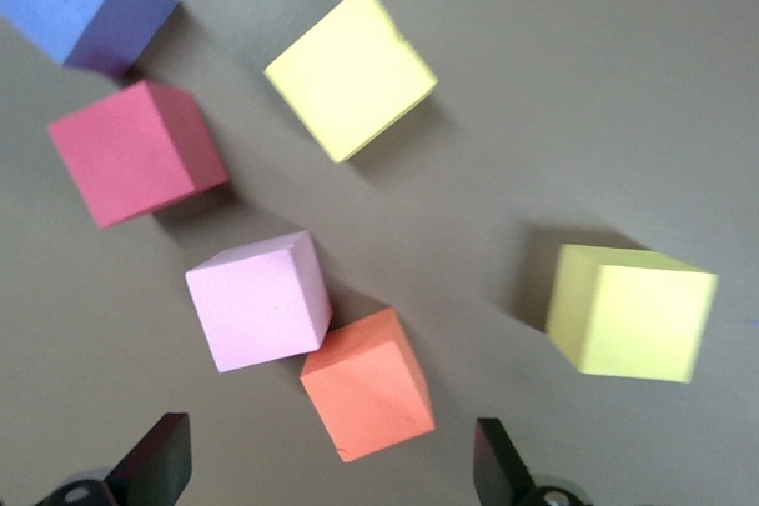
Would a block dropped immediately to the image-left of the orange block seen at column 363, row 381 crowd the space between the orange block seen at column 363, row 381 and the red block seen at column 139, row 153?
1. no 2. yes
2. yes

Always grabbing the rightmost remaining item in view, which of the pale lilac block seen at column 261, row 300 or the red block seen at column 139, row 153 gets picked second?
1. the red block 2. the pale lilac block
1. the red block

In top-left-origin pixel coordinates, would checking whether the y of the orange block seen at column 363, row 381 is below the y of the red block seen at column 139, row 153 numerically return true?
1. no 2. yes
1. no

